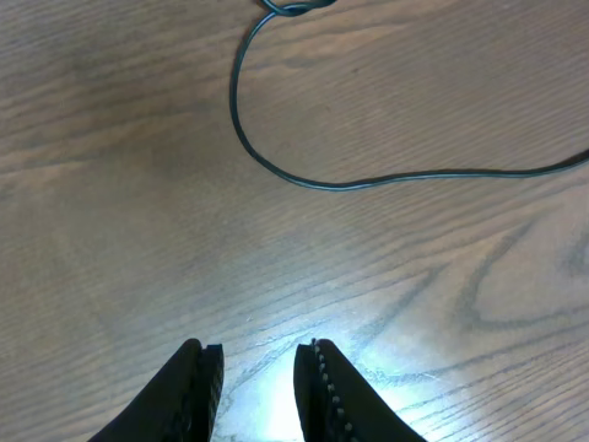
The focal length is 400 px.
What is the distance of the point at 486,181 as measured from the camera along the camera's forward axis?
1.055ft

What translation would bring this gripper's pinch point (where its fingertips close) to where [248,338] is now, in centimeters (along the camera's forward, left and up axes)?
(19.2, 2.4, -5.1)

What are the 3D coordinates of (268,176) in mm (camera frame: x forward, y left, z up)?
(298, 20, 33)

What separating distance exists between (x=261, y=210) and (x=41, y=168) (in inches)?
6.48

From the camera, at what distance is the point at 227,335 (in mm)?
284

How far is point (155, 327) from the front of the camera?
0.28 meters

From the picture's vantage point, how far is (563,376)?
0.32m

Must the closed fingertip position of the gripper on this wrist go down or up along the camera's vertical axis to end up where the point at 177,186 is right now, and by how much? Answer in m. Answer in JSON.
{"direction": "up", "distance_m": 0.060}

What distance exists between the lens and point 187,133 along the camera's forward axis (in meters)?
0.29

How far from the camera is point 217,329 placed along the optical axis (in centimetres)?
28.4

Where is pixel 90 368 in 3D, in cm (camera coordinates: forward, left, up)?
(26.9, 14.4, -10.5)

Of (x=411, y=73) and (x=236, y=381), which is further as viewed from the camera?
(x=411, y=73)

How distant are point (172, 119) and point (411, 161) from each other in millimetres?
184

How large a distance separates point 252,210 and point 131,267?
0.10 m

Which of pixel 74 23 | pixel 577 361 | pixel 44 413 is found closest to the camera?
pixel 44 413

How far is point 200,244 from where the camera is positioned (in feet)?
0.94

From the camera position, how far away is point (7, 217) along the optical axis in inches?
10.57

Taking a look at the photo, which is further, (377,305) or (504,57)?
(504,57)

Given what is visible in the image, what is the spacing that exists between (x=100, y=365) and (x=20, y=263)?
93 millimetres

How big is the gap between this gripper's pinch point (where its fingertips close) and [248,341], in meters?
0.20

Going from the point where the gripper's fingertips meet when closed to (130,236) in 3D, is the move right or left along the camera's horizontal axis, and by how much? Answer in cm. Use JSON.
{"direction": "left", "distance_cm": 11.0}

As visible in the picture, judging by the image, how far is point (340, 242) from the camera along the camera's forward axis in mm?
302

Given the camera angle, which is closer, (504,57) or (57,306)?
(57,306)

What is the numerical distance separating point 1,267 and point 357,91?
0.29 meters

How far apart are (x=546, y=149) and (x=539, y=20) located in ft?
0.35

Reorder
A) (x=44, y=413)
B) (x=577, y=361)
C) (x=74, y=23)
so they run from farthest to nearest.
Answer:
1. (x=577, y=361)
2. (x=74, y=23)
3. (x=44, y=413)

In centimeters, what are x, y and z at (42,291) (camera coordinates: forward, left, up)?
(26.8, 18.0, -5.0)
